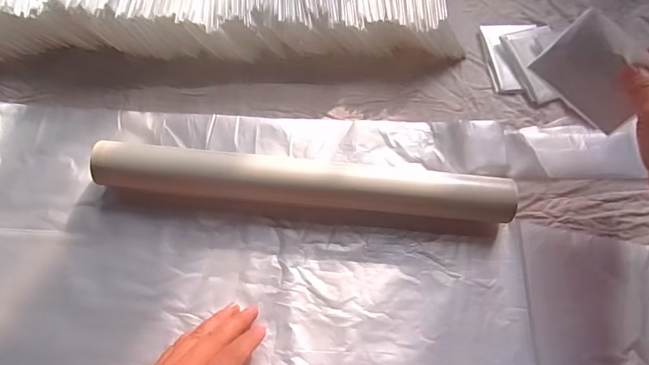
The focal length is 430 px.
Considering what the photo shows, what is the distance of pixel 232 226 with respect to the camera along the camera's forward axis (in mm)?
385

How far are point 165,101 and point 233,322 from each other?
22.9cm

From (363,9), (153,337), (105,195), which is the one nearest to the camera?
(153,337)

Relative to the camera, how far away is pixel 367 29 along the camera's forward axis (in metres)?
0.424

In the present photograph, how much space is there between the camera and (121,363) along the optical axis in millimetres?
335

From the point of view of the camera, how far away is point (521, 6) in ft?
1.673

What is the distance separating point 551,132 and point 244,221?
0.313m

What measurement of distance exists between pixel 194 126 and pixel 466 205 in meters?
0.262

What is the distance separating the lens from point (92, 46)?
0.440m

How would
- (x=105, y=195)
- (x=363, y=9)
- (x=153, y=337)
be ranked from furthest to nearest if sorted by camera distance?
(x=363, y=9) → (x=105, y=195) → (x=153, y=337)

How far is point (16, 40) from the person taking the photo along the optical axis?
419 millimetres

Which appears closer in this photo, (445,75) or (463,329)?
(463,329)

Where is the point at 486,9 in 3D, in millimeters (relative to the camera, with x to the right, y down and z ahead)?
(184, -198, 505)

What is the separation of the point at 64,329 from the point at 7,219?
11.7 centimetres

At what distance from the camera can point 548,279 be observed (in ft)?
1.258

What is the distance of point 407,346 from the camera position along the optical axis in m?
0.358

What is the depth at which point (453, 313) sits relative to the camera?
0.369 metres

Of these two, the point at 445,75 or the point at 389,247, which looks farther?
the point at 445,75

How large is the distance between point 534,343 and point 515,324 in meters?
0.020

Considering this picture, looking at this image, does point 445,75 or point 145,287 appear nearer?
point 145,287

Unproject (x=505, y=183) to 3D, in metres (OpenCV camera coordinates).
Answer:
(0.154, 0.001, 0.378)

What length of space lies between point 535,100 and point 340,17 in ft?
0.708

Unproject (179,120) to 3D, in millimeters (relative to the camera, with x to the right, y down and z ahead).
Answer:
(-143, -61, 420)
